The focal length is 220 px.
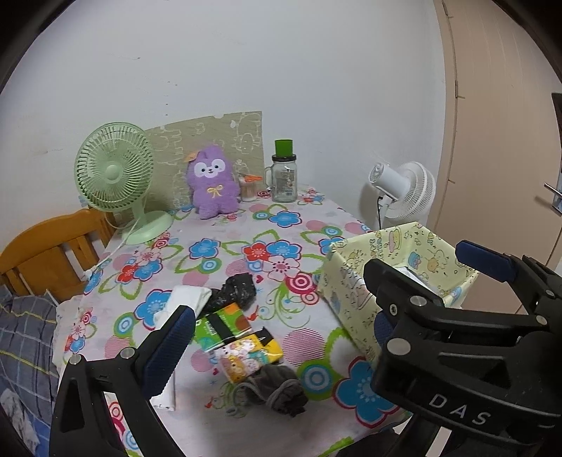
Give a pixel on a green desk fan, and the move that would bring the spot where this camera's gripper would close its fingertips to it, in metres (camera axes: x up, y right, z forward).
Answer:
[116,176], offset (0.185, -0.362, 0.217)

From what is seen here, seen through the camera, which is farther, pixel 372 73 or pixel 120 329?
pixel 372 73

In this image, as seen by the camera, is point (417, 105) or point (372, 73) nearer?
point (372, 73)

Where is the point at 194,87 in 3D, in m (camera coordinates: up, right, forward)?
(0.479, -0.269, 0.481)

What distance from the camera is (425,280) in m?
0.32

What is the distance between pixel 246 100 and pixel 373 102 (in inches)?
20.83

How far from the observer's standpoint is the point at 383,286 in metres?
0.09

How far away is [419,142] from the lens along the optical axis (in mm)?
879

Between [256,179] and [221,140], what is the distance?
0.18 m

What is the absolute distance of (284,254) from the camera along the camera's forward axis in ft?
1.42

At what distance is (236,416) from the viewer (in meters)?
0.18

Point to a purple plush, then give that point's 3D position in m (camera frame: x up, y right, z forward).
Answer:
(213,185), at (0.166, -0.193, 0.556)

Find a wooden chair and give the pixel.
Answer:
(49,250)

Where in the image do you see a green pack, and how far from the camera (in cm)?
(221, 325), 26.5 cm

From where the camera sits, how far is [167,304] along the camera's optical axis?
28.0 centimetres

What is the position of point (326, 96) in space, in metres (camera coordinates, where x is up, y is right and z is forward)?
(0.538, 0.156, 0.634)

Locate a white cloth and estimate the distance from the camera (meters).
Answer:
(186, 299), 0.279 meters

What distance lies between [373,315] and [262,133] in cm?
64.6

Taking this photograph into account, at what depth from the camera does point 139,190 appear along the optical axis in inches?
16.42

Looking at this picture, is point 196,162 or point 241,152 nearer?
point 196,162

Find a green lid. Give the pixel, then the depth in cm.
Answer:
[284, 148], 56.6 cm

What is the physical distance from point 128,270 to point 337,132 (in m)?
0.81

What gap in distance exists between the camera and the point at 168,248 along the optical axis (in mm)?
464
